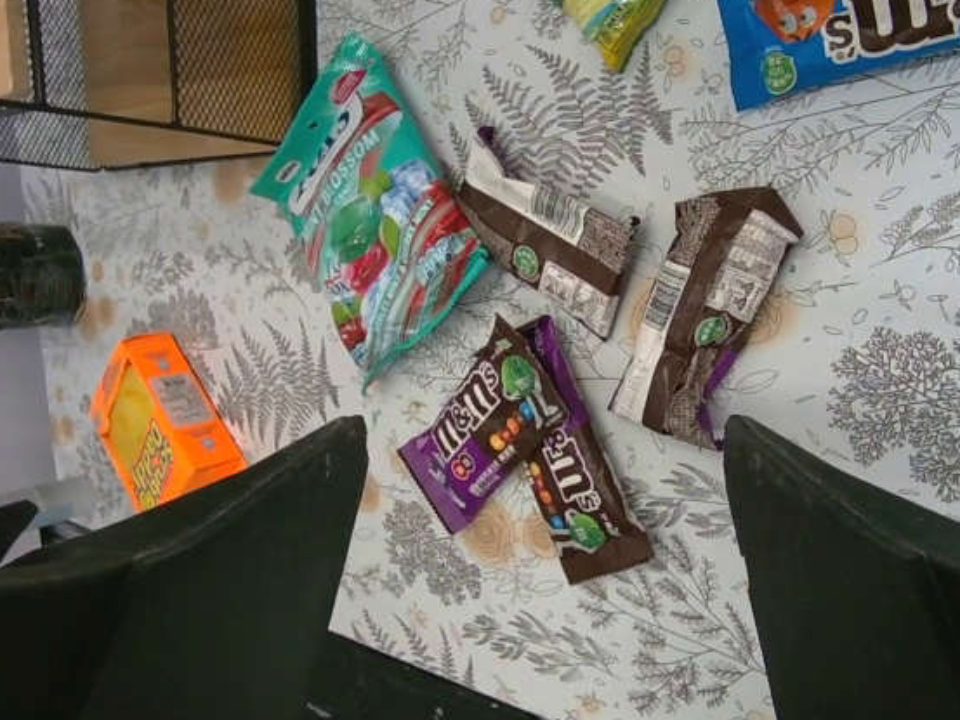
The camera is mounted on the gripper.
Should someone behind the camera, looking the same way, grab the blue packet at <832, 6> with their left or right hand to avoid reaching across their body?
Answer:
Right
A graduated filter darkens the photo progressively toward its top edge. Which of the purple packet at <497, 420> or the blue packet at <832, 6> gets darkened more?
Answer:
The blue packet
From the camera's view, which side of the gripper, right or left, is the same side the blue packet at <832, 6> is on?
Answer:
Right
